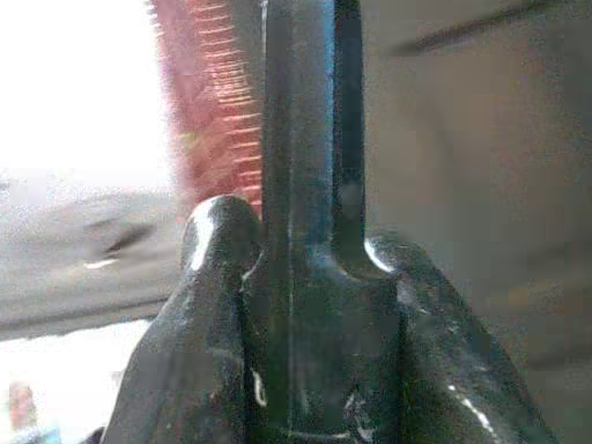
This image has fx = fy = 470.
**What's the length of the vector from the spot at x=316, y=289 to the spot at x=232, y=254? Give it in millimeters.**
19 millimeters

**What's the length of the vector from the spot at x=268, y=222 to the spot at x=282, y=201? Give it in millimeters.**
4 millimeters

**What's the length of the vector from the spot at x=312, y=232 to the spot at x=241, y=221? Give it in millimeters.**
27 millimeters

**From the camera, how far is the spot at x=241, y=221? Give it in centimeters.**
8.6 centimeters

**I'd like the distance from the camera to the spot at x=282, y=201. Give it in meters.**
0.063 meters

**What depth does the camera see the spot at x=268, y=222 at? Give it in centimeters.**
6.4 centimeters

